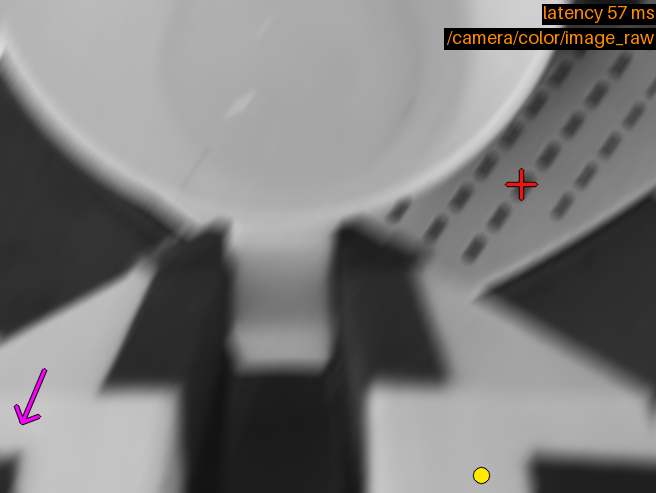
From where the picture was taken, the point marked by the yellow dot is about 6.4 cm away.
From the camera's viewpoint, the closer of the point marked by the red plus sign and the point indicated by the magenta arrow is the point indicated by the magenta arrow.
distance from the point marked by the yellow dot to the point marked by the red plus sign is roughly 16.8 cm
